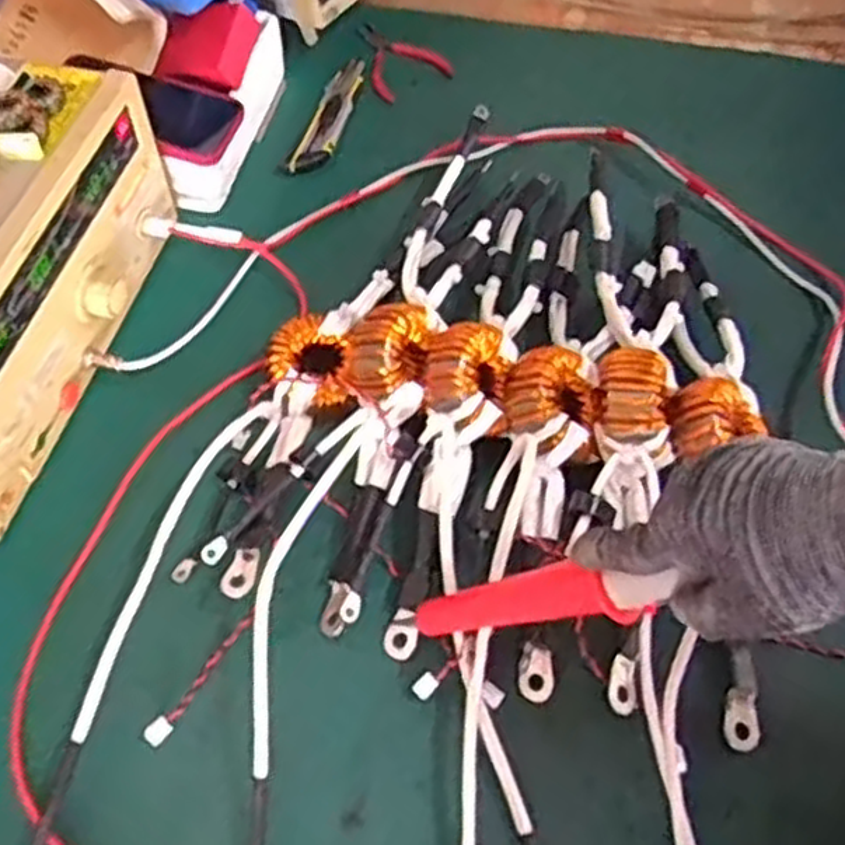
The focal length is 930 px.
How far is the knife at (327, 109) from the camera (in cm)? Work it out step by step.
Edge pixels: (362, 58), (300, 173)
True size across the line of sight ≈ 12.7 cm
Apparent size = √((362 - 300)² + (173 - 58)²) = 131 px
Distance = focal length · true size / apparent size = 930 · 12.7 / 131 = 90.2 cm
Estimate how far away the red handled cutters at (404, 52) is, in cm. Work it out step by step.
Edge pixels: (359, 33), (454, 71)
True size across the line of sight ≈ 10.5 cm
Apparent size = √((454 - 359)² + (71 - 33)²) = 102 px
Distance = focal length · true size / apparent size = 930 · 10.5 / 102 = 95.7 cm
